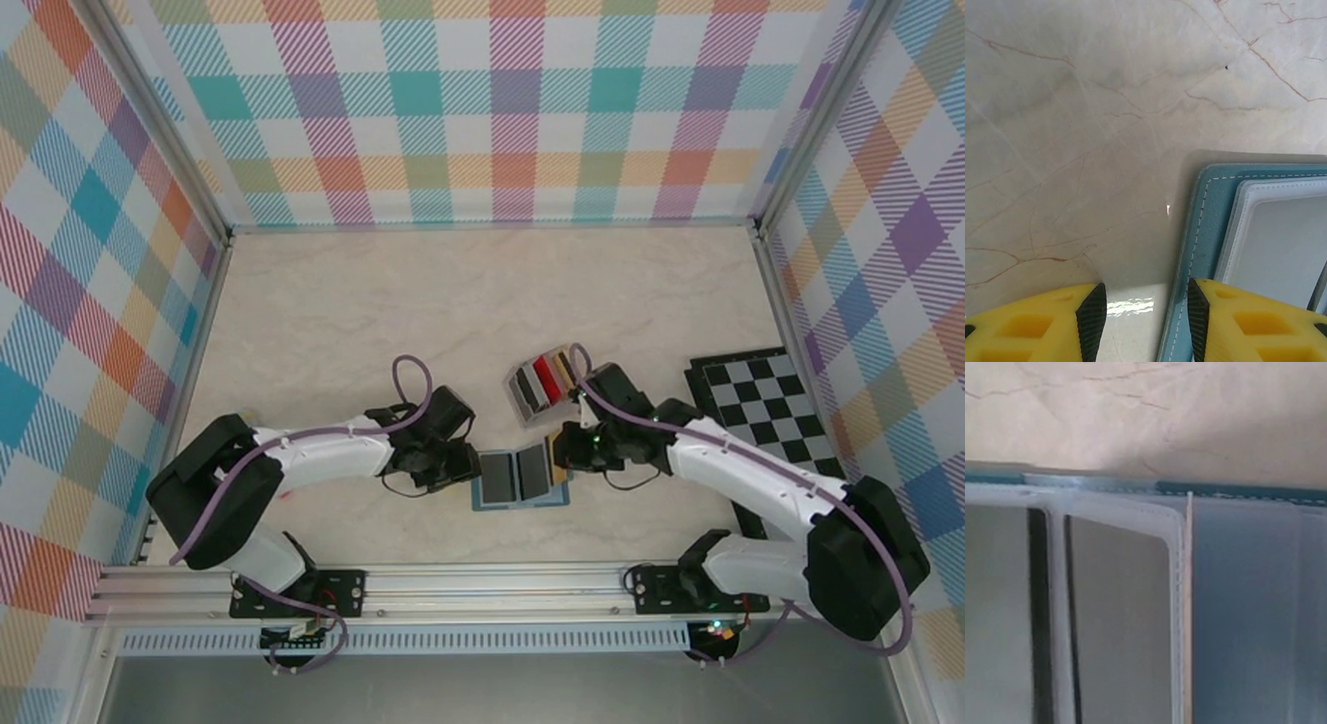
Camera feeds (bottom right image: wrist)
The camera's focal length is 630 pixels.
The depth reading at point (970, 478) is 19.1 centimetres.
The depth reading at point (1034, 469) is 17.9 centimetres.
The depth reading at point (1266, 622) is 13.8 centimetres.
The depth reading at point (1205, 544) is 14.3 centimetres.
